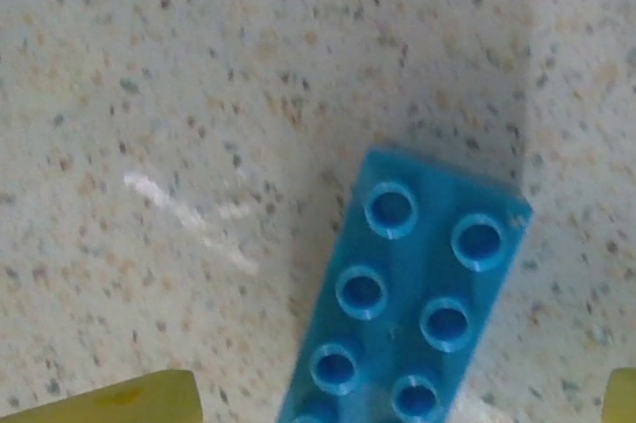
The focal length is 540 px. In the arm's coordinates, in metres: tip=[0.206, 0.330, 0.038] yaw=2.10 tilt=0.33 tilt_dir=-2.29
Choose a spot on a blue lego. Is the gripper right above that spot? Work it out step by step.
Blue lego: at (404, 330)
Where the gripper would land: (402, 385)
Offset right in the picture ≈ 0.000 m
Offset up in the picture ≈ 0.009 m
Picture right, in the arm's axes = (cos(yaw), sin(yaw)) = (cos(2.10), sin(2.10)) = (-0.505, 0.863)
Picture up, in the arm's axes = (-sin(yaw), cos(yaw)) = (-0.863, -0.505)
Move = offset right × picture right + offset up × picture up = 0.000 × (-0.505, 0.863) + 0.009 × (-0.863, -0.505) = (-0.008, -0.005) m
Goal = tip + move = (0.206, 0.330) + (-0.008, -0.005) = (0.198, 0.325) m
Length of the move = √((-0.008)² + (-0.005)²) = 0.009 m
Lined up (within 0.02 m)? 0.009 < 0.02, so yes
